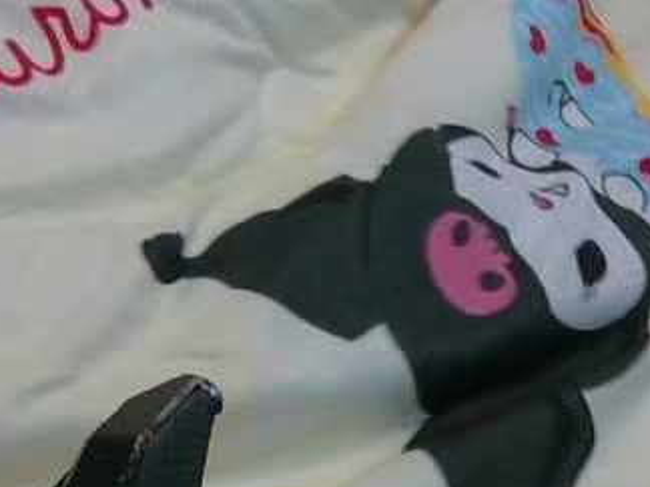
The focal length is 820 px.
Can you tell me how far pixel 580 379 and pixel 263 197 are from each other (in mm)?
141

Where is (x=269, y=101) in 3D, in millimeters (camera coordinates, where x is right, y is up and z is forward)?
(-22, 58, 349)

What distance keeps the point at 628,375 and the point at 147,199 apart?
7.74 inches

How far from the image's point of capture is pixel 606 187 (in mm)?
365

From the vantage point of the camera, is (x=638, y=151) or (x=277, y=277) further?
(x=638, y=151)

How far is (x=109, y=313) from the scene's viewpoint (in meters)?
0.272

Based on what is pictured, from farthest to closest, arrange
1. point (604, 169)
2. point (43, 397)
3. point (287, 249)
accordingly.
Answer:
point (604, 169), point (287, 249), point (43, 397)

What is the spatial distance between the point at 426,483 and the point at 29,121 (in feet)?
0.632

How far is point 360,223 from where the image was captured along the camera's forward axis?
1.040ft

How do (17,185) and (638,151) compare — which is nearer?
(17,185)

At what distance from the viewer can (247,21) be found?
380 mm

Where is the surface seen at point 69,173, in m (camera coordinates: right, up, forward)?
(-0.089, 0.024, 0.301)

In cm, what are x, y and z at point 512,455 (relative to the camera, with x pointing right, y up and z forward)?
(6.7, -7.6, 28.1)

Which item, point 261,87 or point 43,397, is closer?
point 43,397

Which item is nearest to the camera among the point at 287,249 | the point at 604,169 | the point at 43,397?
the point at 43,397

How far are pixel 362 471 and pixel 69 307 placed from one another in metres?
0.109

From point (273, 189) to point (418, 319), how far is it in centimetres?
7.4

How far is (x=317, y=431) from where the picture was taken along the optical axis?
0.275 meters

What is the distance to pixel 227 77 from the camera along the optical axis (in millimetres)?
353

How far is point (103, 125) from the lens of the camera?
31.9cm

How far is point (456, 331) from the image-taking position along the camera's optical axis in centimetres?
30.2

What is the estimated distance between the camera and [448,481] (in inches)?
10.62

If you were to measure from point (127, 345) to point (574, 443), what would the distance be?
6.38 inches
